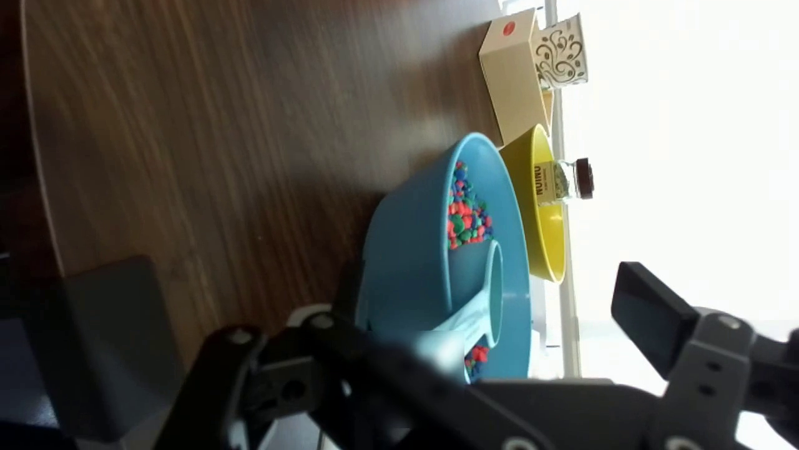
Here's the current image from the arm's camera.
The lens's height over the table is 0.140 meters.
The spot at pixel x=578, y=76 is 0.105 meters above the table.
